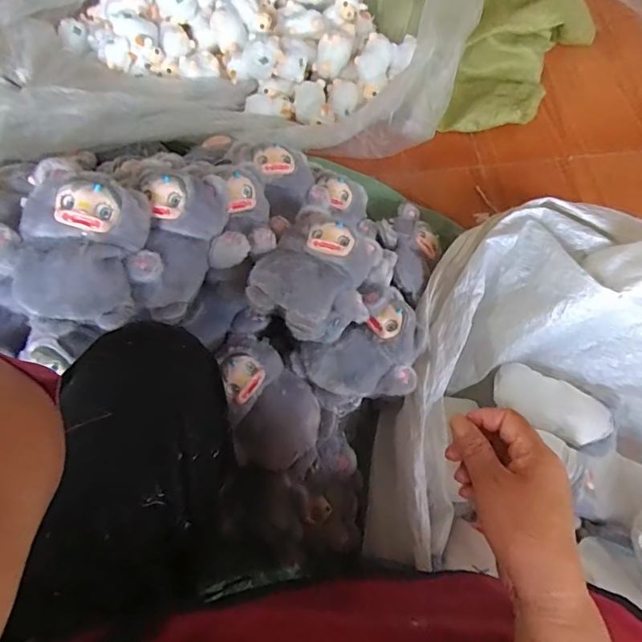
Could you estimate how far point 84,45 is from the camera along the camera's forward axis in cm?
104.1

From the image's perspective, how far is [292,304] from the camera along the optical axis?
1.854 ft

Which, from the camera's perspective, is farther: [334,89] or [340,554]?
[334,89]

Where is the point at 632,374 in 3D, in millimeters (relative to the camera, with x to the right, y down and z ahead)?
(482, 82, 741)

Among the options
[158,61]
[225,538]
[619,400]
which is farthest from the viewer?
[158,61]

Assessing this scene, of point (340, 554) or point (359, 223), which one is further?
point (359, 223)

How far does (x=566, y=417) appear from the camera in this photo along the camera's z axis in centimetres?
69.8

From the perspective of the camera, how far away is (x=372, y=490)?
696mm

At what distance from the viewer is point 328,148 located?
947 millimetres

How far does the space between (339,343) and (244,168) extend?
0.896 ft

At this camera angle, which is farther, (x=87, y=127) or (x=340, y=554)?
(x=87, y=127)

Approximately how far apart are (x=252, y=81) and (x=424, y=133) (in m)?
0.371

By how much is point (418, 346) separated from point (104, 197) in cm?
42.1

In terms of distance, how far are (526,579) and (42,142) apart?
936 millimetres

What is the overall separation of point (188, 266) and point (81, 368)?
0.177 m

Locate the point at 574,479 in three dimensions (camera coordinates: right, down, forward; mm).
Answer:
(327, 205, 619)

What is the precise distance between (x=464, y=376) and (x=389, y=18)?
0.800 meters

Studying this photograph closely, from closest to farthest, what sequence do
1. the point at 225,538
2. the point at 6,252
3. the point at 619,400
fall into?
the point at 6,252 → the point at 225,538 → the point at 619,400

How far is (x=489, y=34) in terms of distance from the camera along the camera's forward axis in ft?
3.388

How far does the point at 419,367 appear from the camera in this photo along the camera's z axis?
2.327 ft

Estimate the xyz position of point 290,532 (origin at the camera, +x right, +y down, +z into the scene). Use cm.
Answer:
(-4.1, 27.7, 62.9)

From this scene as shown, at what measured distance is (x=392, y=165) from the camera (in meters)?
1.005

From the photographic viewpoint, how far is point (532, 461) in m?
0.324
